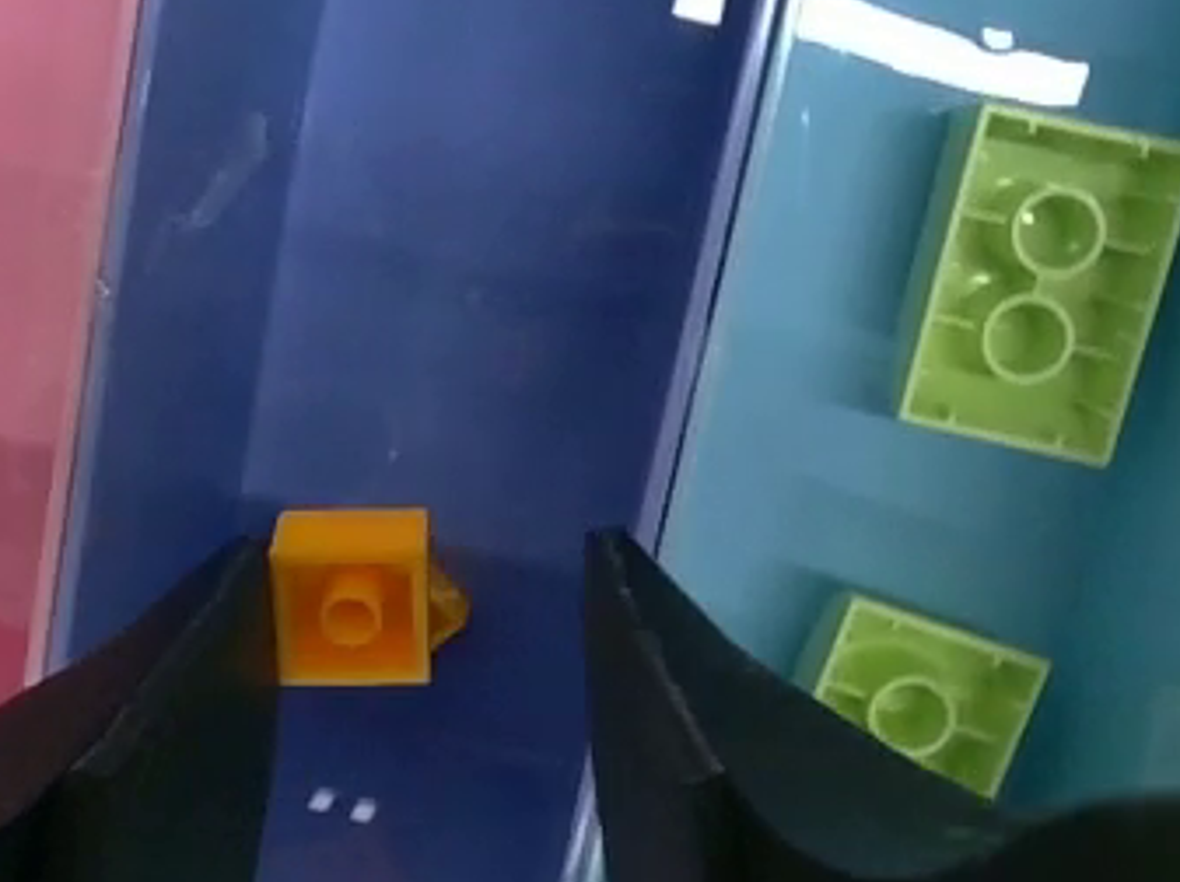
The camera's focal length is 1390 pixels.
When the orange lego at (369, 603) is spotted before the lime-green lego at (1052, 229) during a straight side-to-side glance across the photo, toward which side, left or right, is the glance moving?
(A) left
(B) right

(B)

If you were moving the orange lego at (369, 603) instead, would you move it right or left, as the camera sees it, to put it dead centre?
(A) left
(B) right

(B)

